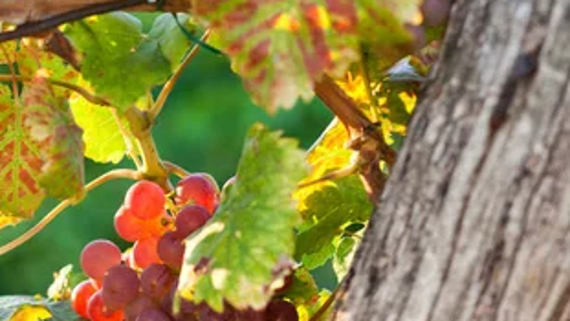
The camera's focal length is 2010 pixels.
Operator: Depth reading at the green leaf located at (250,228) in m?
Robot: 0.646
